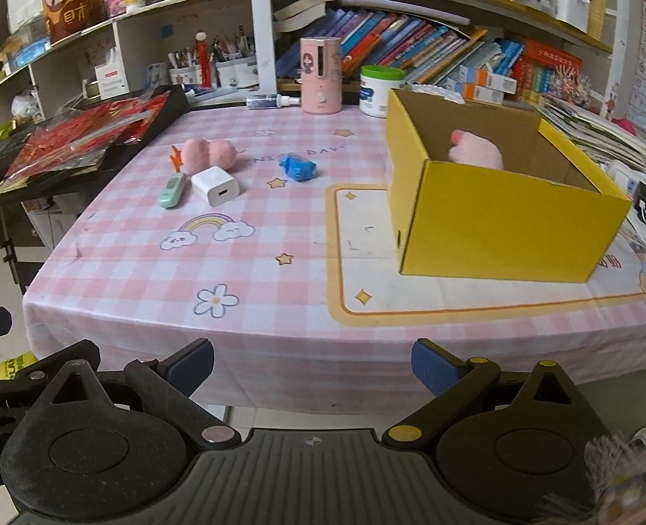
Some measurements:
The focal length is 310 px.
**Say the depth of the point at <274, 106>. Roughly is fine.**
around 64 centimeters

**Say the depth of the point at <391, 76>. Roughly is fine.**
around 55 centimeters

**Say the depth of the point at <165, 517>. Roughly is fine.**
around 3 centimeters

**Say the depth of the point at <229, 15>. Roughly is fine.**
around 73 centimeters

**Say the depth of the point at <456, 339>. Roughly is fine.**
around 25 centimeters

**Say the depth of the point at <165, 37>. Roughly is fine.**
around 76 centimeters

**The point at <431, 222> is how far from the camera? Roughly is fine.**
around 25 centimeters

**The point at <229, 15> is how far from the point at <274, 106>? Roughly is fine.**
around 45 centimeters

